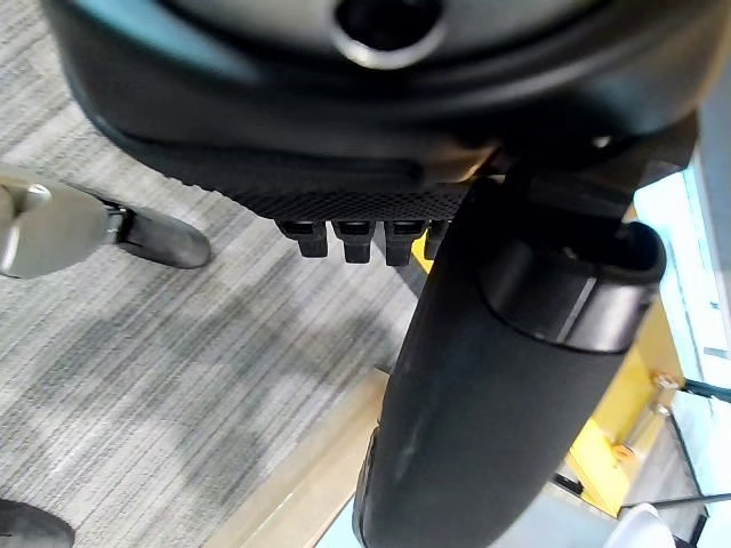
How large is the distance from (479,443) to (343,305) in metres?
0.574

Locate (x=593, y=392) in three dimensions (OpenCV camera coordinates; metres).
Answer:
(0.044, 0.022, 0.073)

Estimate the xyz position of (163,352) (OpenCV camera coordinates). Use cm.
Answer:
(-32.4, 9.8, 51.8)

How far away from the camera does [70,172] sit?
18.23 inches

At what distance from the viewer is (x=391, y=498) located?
3.98 inches

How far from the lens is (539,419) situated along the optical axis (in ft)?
0.248

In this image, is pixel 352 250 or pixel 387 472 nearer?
pixel 387 472

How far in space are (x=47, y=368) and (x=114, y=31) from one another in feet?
1.978

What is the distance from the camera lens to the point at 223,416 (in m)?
0.557

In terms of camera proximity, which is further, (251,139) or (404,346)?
(404,346)

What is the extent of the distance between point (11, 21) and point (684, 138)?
2.387 feet

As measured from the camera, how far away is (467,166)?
0.062 meters

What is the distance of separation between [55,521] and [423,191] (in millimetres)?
682

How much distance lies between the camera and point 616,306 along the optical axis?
62 millimetres

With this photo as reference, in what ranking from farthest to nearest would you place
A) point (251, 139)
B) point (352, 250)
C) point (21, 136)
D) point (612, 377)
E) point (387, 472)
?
point (21, 136) → point (352, 250) → point (387, 472) → point (612, 377) → point (251, 139)

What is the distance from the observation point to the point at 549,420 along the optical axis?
76 millimetres

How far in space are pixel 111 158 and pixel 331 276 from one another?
14.12 inches

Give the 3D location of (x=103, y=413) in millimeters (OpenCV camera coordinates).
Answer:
(-392, 180, 489)

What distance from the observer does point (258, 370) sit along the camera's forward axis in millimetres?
580

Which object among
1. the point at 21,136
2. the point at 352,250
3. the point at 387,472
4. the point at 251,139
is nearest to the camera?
the point at 251,139

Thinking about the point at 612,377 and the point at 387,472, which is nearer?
the point at 612,377

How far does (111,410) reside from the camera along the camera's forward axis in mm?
493

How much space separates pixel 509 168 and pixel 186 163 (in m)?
0.058
